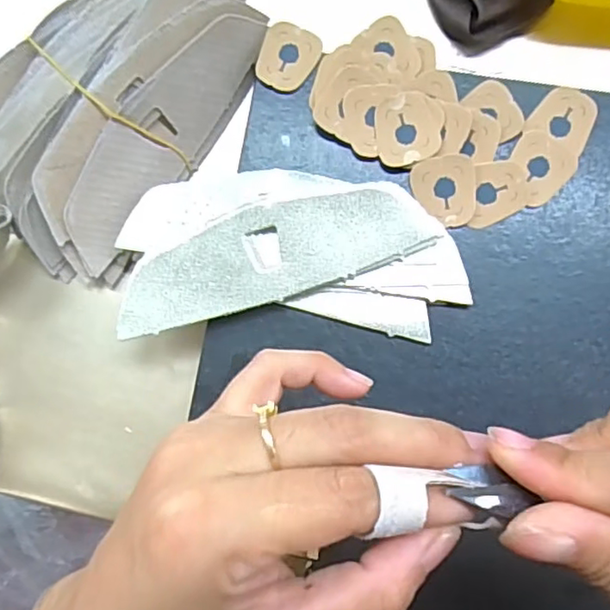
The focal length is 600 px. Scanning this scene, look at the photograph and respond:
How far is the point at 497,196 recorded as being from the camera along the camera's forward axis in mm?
325

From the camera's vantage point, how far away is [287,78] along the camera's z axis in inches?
13.44

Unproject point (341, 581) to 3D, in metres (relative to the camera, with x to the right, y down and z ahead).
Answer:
(0.010, 0.073, 0.158)

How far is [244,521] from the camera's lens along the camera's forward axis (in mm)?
142

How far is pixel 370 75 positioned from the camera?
330 mm

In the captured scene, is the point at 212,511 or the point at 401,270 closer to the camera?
the point at 212,511

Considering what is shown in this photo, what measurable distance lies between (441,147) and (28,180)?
8.94 inches

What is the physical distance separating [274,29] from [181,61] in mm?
60

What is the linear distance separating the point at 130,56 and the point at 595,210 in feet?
0.862

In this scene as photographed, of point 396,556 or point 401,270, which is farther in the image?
point 401,270

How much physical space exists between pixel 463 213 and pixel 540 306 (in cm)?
6.5

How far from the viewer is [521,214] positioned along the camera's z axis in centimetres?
32.6

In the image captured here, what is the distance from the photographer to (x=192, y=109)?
341 millimetres

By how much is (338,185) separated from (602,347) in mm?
165

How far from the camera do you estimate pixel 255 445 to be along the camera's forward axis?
0.159 metres

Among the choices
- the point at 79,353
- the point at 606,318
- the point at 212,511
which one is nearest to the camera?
the point at 212,511

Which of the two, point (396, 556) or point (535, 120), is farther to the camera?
point (535, 120)

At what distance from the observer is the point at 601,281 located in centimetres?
32.0

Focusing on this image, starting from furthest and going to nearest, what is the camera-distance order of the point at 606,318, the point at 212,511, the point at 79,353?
the point at 79,353 → the point at 606,318 → the point at 212,511

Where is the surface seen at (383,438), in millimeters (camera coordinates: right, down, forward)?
(21, 36, 162)

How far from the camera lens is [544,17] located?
0.362 m

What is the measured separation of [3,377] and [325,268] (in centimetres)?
20.5

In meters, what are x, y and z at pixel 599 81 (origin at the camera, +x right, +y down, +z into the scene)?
(0.174, -0.132, 0.353)
